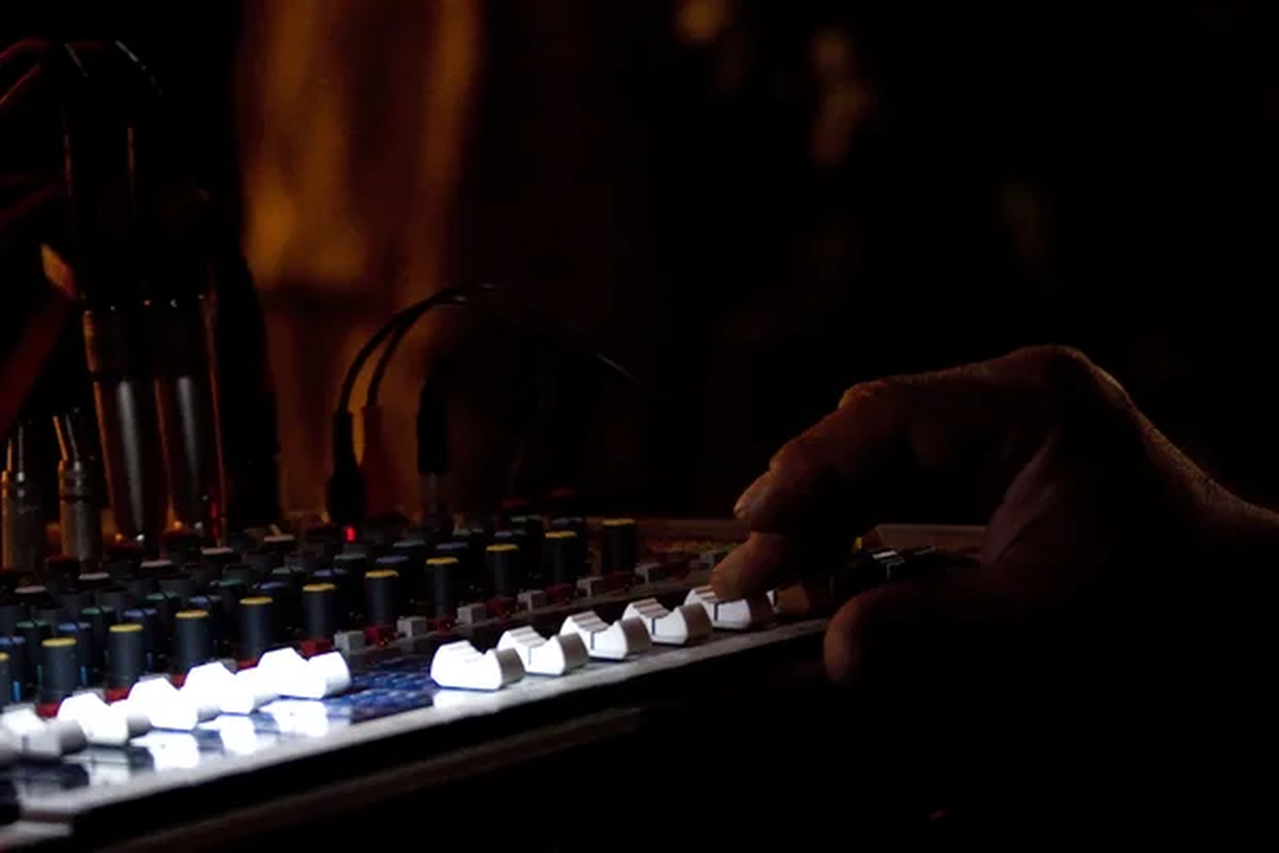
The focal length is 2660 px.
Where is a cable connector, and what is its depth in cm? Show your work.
Location: (346, 474)
Edges: (344, 412), (348, 523)
Size in pixels = √((348 - 344)² + (523 - 412)²) = 111 px
Real size ≈ 4.5 cm
Distance from the camera = focal length × real size / size in pixels = 2660 × 4.5 / 111 = 107.8 cm
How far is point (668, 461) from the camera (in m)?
1.24
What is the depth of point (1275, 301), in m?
1.08
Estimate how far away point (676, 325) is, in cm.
123.5
